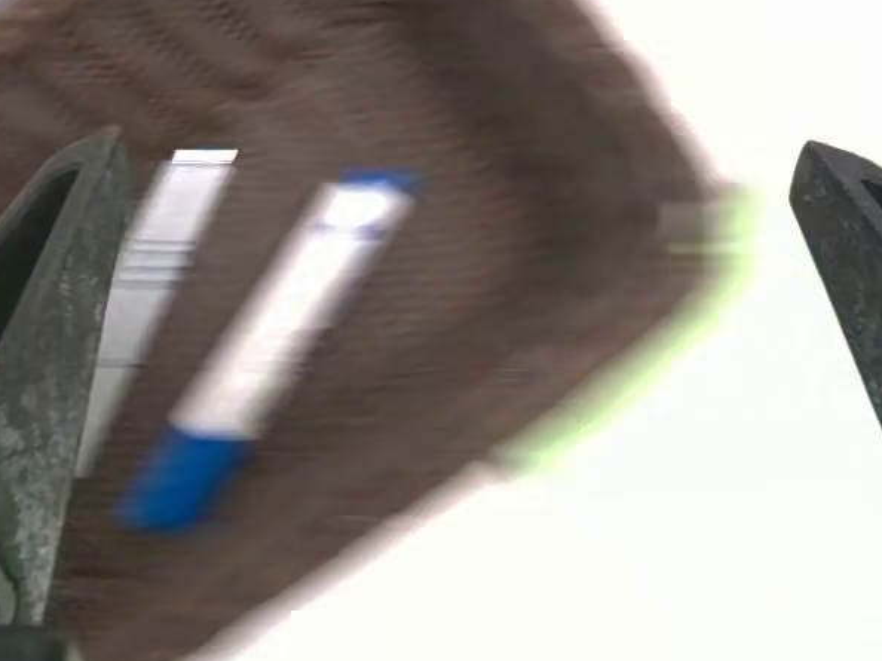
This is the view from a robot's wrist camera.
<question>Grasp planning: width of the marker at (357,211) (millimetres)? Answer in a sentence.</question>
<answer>To grasp the marker at (357,211), the gripper must open about 31 mm.</answer>
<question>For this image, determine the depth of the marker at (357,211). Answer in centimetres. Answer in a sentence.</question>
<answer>From the lens, the marker at (357,211) is about 35.5 cm away.</answer>
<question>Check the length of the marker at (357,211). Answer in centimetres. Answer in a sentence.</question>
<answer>Measured along its longest side, the marker at (357,211) is about 15.6 cm.</answer>
